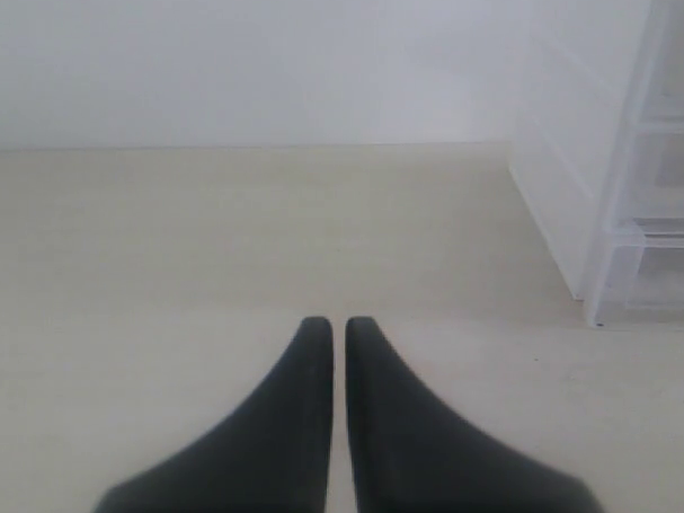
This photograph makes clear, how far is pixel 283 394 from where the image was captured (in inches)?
3.37

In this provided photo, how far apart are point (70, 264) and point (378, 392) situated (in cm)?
38.1

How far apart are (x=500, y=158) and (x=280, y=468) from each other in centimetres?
51.4

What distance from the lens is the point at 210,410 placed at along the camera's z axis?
298mm

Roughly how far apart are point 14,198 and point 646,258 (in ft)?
1.614

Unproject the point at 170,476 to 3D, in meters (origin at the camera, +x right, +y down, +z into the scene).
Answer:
(-0.019, 0.024, 0.063)

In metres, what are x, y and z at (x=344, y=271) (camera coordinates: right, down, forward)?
(0.002, 0.010, 0.392)

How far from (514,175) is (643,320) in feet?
0.636

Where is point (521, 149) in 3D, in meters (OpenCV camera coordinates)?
(0.155, -0.093, 0.477)

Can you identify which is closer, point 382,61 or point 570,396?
point 570,396

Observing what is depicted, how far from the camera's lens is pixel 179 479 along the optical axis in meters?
0.061

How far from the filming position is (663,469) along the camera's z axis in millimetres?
266

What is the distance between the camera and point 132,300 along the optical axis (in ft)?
1.222

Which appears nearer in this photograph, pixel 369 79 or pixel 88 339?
pixel 88 339

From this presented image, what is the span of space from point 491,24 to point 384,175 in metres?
0.164

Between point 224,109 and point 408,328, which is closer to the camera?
point 408,328

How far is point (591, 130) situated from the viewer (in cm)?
32.7

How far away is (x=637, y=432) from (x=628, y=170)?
0.133 m

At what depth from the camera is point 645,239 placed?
31.0cm

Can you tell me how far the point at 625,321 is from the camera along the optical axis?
0.343m

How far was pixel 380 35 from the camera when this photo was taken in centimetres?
49.6
